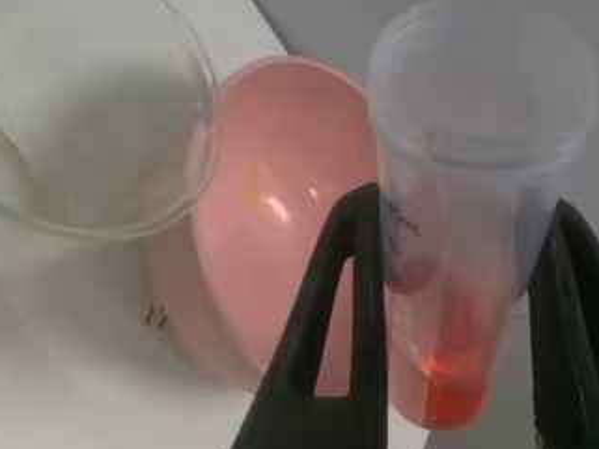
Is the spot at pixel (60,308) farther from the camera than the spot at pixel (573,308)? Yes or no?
Yes
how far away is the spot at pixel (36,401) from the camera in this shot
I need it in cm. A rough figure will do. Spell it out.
Twenty-two centimetres
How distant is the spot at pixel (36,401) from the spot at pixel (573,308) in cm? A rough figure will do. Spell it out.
Twenty centimetres
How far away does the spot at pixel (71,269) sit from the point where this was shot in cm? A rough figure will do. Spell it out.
Twenty-five centimetres
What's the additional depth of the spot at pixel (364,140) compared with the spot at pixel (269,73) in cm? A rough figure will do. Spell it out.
Four centimetres
